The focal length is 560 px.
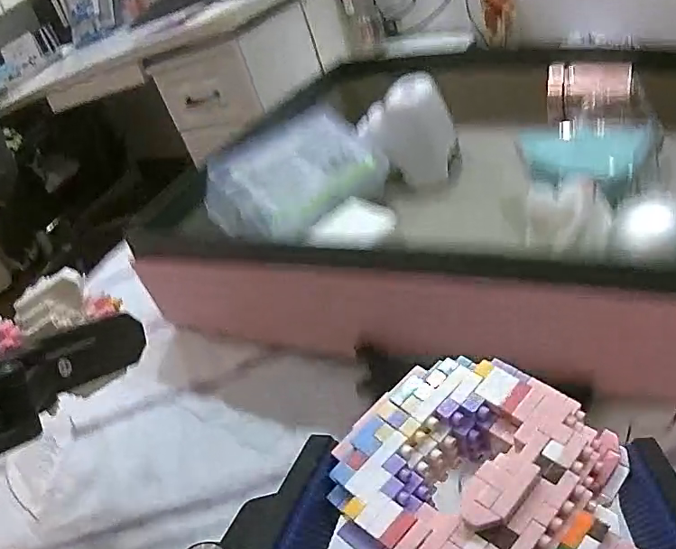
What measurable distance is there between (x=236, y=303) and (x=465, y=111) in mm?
226

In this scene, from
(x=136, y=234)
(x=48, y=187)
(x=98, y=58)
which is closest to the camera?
(x=136, y=234)

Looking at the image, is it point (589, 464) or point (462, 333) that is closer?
point (589, 464)

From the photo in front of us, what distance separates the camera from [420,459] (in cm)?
10.2

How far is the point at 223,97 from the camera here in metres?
1.210

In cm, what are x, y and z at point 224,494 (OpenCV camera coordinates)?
(-5.1, 8.9, 21.8)

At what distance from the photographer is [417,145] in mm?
309

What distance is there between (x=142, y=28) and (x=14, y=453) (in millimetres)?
1567

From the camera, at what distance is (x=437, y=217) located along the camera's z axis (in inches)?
11.72

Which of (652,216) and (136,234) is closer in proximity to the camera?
(652,216)

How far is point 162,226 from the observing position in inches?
11.55

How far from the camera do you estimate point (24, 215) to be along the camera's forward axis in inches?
67.84

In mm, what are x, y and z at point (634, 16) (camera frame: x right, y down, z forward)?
(679, -649, 1111)

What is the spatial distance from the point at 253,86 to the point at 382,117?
93.5cm

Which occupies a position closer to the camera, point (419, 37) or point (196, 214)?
point (196, 214)

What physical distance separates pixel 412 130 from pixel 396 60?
0.116m

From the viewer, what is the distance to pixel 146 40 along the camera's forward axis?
1.251m

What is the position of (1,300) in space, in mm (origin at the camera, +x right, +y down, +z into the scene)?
(-1545, 84, 2182)

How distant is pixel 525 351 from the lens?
183 millimetres

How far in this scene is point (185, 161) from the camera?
2374 millimetres

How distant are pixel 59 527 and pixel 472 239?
255 mm

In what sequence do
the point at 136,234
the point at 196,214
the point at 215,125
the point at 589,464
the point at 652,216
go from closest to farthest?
the point at 589,464, the point at 652,216, the point at 136,234, the point at 196,214, the point at 215,125

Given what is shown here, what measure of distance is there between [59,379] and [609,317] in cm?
17.0
